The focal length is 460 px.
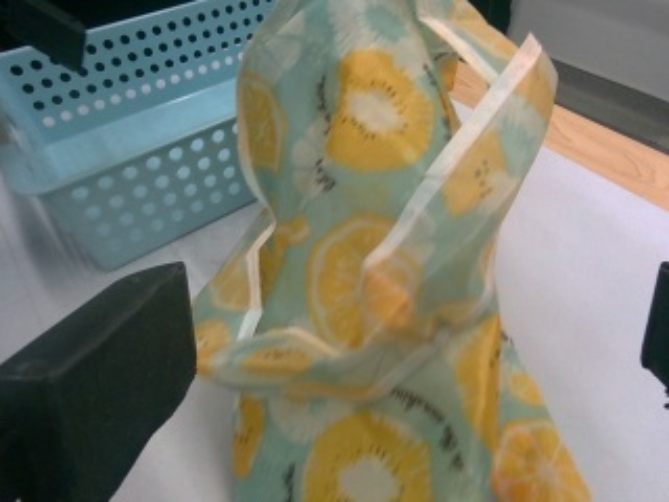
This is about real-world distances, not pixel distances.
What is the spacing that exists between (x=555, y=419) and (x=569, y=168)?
21.7 centimetres

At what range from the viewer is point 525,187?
13.61 inches

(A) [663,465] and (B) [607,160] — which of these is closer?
(A) [663,465]

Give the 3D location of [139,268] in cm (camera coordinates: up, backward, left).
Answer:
(-1.3, -33.3, 13.6)

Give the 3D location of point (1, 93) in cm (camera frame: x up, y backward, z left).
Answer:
(12.7, -38.8, 26.6)

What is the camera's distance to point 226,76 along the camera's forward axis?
498mm

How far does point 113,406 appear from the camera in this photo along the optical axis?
67mm

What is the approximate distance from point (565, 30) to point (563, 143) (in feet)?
5.172

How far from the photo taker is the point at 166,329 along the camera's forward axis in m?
0.081

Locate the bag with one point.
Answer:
(383, 275)

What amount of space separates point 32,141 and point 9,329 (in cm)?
17.3

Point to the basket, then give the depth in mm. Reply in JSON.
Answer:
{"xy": [130, 157], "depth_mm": 280}

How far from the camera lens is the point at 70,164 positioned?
42.0 centimetres

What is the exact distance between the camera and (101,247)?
0.313 meters

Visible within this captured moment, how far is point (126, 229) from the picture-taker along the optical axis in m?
0.314

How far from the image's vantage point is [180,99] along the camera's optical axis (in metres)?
0.482

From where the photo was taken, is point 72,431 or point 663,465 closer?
point 72,431

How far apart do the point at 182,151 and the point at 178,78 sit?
8.53 inches

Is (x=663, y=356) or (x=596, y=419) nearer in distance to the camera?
(x=663, y=356)
